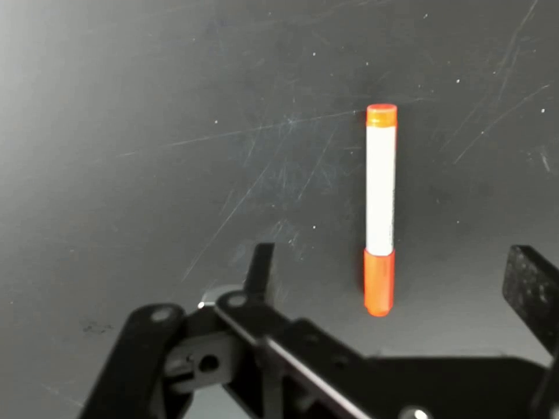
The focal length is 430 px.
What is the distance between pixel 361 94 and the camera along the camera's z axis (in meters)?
0.236

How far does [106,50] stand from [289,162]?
0.111 meters

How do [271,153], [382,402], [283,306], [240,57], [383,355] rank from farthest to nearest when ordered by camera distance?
1. [383,355]
2. [283,306]
3. [271,153]
4. [240,57]
5. [382,402]

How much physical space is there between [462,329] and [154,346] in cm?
27.6

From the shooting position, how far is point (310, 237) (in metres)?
0.276

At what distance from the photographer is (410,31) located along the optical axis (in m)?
0.222

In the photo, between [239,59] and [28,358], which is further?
[28,358]

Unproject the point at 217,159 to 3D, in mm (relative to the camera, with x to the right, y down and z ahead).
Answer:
(-36, -29, 254)

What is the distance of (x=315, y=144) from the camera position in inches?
9.81

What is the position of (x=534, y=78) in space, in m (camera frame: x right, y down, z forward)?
(0.144, -0.074, 0.232)

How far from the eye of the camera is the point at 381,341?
0.316m

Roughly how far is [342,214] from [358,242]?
0.024 meters

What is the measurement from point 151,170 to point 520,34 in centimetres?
22.0

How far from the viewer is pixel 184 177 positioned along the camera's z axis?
25.9 centimetres

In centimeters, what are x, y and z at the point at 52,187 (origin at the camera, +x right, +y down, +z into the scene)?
(-13.2, -1.3, 26.2)

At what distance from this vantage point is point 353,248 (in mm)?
280

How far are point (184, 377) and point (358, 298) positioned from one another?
0.660ft

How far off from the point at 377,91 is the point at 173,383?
0.611 ft

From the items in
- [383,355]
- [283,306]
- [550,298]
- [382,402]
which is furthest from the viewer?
[383,355]

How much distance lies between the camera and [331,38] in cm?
22.4

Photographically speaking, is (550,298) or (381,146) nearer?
(550,298)

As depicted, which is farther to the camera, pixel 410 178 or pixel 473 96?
pixel 410 178

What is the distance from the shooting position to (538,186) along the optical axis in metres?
0.260
